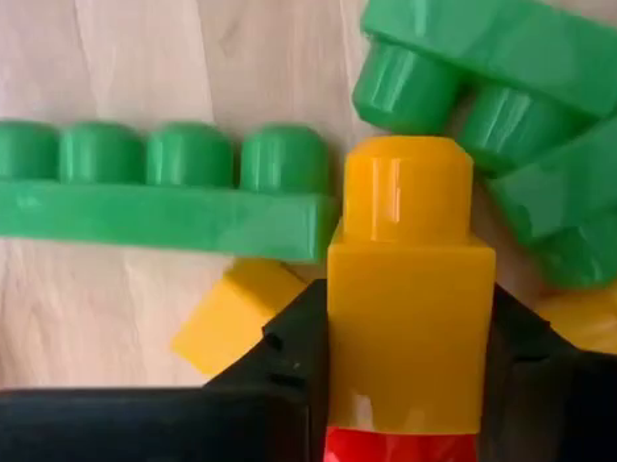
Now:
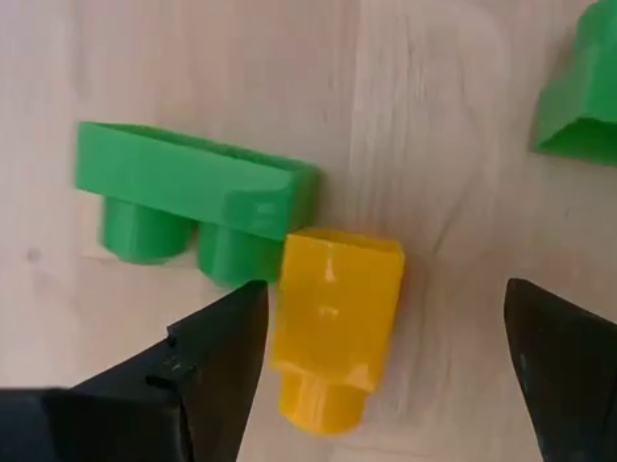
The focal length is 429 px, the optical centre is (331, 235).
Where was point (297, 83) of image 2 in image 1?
out of view
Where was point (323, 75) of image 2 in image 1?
out of view
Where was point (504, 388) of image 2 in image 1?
hidden
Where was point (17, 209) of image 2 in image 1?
out of view
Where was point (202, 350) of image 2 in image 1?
on the gripper
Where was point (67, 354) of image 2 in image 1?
out of view
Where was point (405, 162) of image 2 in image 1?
out of view
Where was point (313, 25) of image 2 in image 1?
out of view
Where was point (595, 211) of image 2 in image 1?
[85, 270]
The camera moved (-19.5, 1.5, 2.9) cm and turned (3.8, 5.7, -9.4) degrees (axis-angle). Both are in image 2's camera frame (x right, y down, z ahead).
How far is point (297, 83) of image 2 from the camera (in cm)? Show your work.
Same point in image 1: out of view, so can't triangulate
Depth ≈ 13.5 cm
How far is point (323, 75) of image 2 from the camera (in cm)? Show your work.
Same point in image 1: out of view, so can't triangulate
Depth ≈ 13.4 cm
